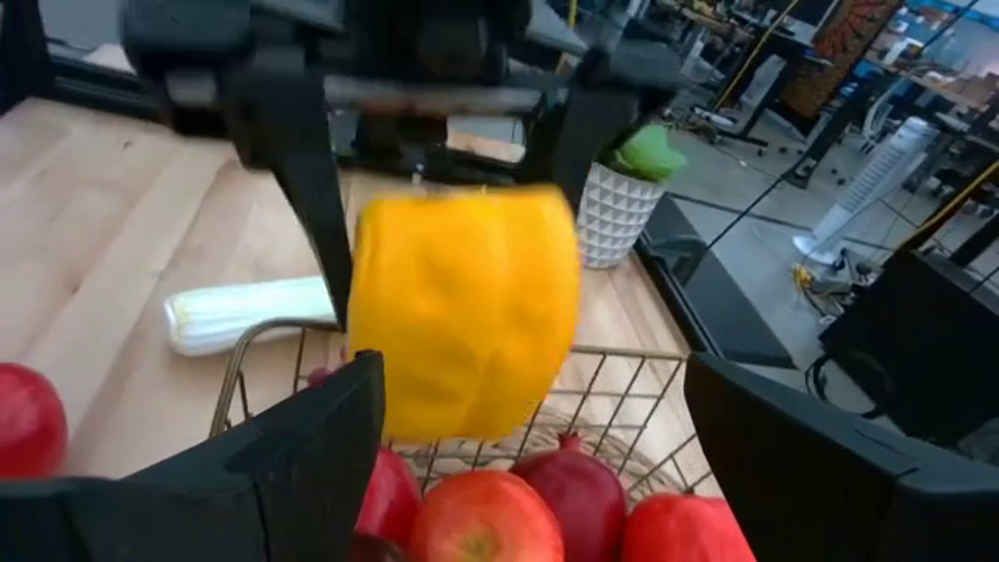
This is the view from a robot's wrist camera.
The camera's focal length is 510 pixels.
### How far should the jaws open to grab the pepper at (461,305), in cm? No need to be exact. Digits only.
6

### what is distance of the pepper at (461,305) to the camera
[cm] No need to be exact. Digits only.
13

